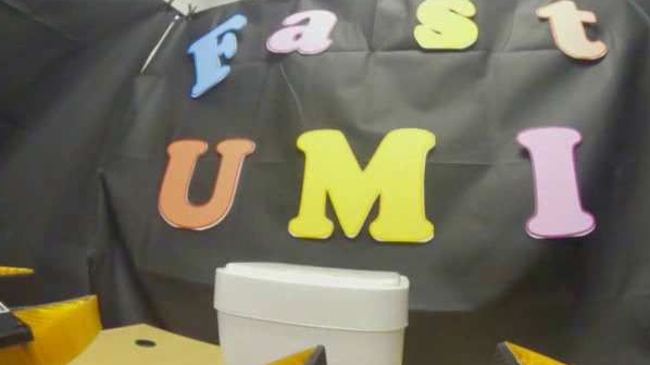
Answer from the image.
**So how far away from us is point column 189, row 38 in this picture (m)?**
~1.246 m

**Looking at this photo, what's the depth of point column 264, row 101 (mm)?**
~1008 mm

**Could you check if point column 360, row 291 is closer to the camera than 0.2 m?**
nope

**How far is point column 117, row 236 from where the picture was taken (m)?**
~0.992 m

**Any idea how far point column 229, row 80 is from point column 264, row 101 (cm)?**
~19.1 cm

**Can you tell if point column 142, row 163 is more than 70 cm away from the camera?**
yep

